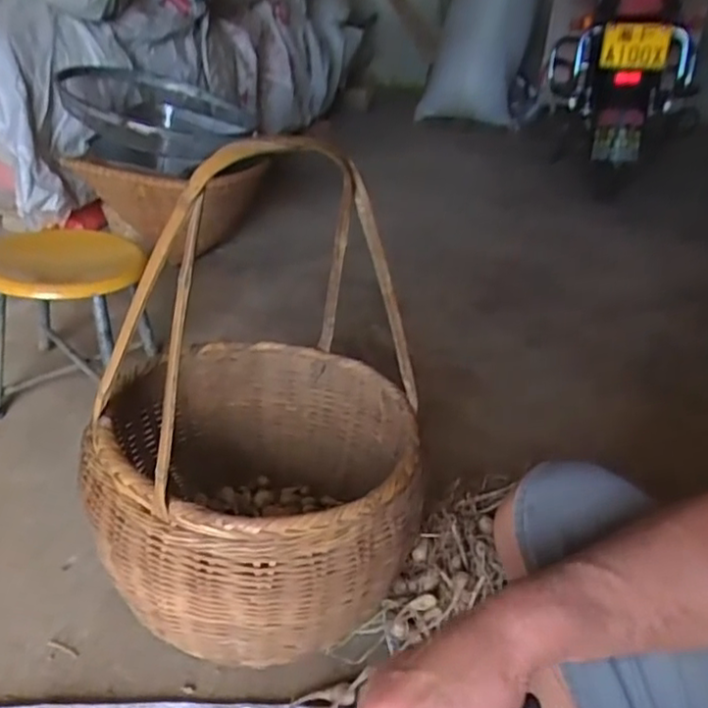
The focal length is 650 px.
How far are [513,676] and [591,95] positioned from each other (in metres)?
2.56

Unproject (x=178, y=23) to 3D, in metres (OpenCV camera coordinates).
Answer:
(-0.676, -1.277, 2.498)

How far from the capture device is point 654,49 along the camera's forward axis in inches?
80.13

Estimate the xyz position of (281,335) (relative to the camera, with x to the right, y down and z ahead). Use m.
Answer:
(-0.185, -0.046, 1.659)

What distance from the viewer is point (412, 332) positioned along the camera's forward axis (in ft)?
5.14

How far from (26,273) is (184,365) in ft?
1.34

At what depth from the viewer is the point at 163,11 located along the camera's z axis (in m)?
2.27

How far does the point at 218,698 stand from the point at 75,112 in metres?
1.47

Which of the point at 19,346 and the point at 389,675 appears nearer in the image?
the point at 389,675

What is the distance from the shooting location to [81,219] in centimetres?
194.1

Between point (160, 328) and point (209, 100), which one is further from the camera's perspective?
point (209, 100)

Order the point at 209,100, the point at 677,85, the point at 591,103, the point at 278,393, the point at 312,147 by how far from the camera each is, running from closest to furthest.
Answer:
the point at 312,147 < the point at 278,393 < the point at 209,100 < the point at 677,85 < the point at 591,103

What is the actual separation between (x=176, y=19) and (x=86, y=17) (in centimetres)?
62.2

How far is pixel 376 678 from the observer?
348 mm

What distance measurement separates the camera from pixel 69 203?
1.84m

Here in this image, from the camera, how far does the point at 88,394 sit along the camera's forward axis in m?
1.24

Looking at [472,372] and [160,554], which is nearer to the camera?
[160,554]

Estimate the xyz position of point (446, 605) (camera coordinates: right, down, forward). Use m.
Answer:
(0.116, 0.316, 0.813)

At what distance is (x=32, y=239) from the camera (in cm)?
111.7

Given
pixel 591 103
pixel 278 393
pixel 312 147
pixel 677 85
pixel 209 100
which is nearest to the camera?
pixel 312 147

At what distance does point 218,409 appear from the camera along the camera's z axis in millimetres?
996

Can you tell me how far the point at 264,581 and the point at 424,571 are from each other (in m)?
0.30

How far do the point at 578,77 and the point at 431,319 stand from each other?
136.8cm
